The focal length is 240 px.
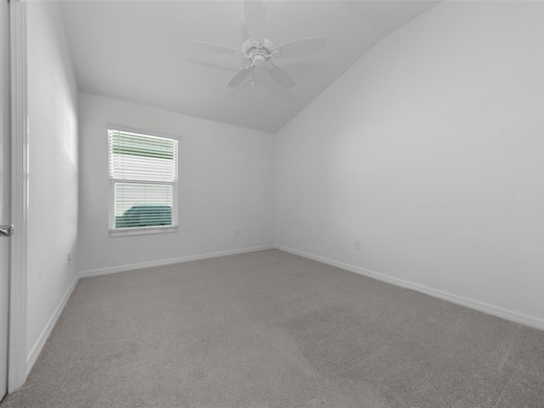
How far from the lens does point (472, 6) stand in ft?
7.52

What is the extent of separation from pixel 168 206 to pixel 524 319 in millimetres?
4339

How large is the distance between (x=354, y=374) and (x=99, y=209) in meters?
3.51

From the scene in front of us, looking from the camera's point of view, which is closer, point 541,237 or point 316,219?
point 541,237

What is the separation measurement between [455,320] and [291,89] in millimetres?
3488

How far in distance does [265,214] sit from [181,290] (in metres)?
2.46

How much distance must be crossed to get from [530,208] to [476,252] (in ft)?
1.85

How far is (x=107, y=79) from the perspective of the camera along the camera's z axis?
297 centimetres

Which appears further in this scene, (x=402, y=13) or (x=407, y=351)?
(x=402, y=13)

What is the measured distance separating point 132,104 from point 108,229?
1811 millimetres

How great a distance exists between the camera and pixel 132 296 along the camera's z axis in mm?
2535

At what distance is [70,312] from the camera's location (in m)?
2.15

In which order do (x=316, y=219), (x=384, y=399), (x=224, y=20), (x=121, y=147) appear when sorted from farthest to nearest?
(x=316, y=219)
(x=121, y=147)
(x=224, y=20)
(x=384, y=399)

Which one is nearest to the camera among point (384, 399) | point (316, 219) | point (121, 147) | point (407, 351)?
point (384, 399)

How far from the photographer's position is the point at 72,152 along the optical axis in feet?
8.59

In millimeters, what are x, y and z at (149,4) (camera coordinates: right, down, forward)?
(-1153, -1883, 2237)

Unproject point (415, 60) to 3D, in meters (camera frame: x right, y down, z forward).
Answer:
(1.66, -1.66, 2.73)

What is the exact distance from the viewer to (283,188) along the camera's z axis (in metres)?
4.75

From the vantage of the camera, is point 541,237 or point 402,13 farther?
point 402,13

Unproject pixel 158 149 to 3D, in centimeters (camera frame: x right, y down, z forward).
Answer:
(-177, -84, 369)

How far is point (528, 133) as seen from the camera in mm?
2003

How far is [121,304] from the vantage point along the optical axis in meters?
2.35

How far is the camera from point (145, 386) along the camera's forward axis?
1.35 meters
